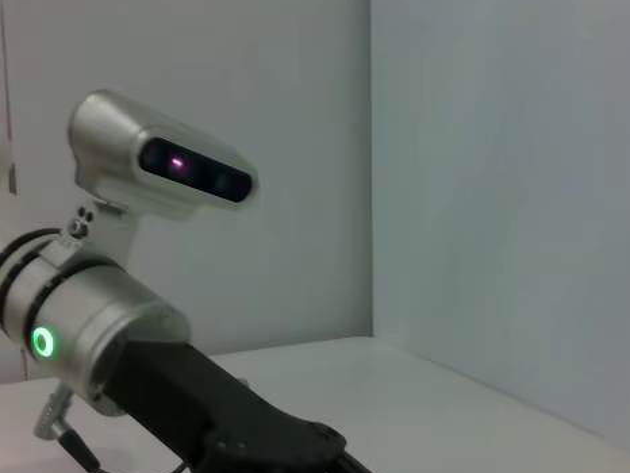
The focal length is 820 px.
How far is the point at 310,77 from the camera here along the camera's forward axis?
0.884 m

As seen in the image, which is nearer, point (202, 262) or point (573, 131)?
point (573, 131)

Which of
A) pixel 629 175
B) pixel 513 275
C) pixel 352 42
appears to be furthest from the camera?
pixel 352 42

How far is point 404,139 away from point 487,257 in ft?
0.564

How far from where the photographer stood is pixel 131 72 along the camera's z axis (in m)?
0.801

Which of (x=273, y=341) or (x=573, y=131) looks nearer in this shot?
(x=573, y=131)

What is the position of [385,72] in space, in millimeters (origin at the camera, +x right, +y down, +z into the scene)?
(76, -176, 880)

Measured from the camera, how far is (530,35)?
68.5cm

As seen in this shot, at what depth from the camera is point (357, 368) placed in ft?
2.779

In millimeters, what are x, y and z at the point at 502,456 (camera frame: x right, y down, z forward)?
(142, 166, 612)

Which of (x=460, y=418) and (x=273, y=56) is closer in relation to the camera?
(x=460, y=418)

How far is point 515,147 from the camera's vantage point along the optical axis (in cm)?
71.2

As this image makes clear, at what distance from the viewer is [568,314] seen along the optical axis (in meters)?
0.673

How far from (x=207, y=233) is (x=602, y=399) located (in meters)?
0.425

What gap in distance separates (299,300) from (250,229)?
10.4cm

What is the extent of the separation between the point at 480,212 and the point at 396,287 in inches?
6.78

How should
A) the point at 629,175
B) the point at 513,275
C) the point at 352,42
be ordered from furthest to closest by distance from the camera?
the point at 352,42
the point at 513,275
the point at 629,175

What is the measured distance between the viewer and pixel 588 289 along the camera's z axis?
0.651m

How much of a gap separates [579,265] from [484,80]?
195mm

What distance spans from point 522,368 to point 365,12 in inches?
16.66

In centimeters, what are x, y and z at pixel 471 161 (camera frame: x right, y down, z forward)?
(14.7, -7.1, 76.6)

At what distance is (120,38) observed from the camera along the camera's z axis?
79.1 centimetres

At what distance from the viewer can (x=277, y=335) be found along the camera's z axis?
91.8 cm
